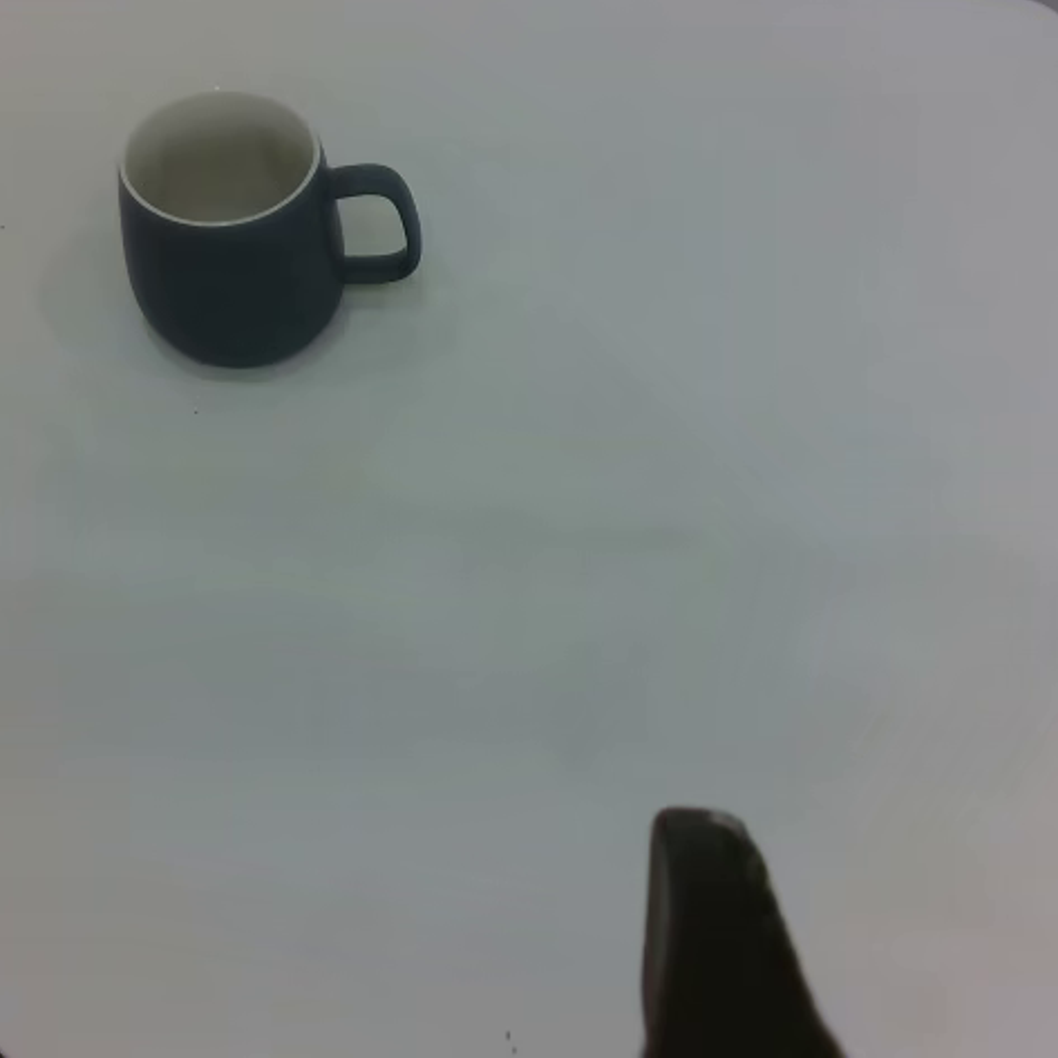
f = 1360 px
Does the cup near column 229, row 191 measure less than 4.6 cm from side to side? nope
